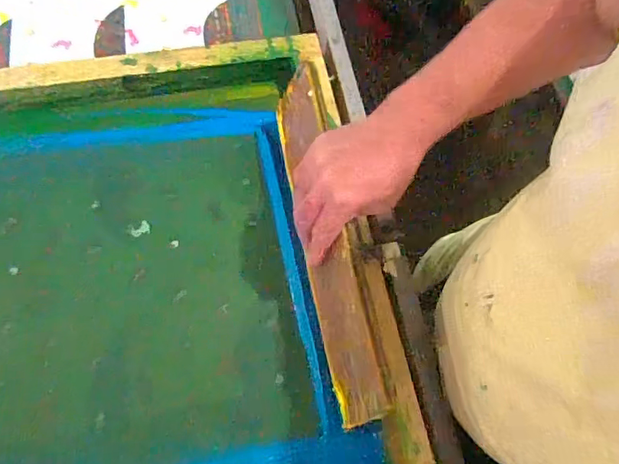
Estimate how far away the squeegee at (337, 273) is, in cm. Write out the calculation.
Endpoints: (294, 74), (365, 424)
Actual size ≈ 37.5 cm
Size in the image = sqrt((365 - 294)^2 + (424 - 74)^2) = 357 px
Focal length ≈ 470 px
Depth = focal length * actual size / size in the image = 470 * 37.5 / 357 = 49.4 cm
